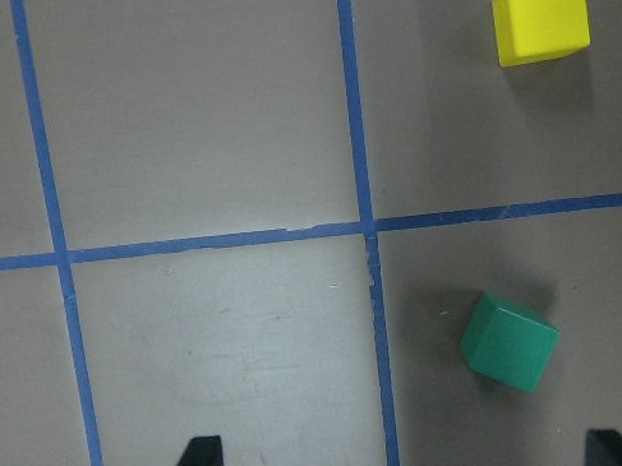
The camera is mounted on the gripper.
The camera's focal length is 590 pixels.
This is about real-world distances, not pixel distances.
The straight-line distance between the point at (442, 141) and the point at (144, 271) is 25 cm.
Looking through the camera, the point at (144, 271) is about 47 cm away.
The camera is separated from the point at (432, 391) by 46 cm.
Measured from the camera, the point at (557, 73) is 42 cm away.
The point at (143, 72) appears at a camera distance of 45 cm.
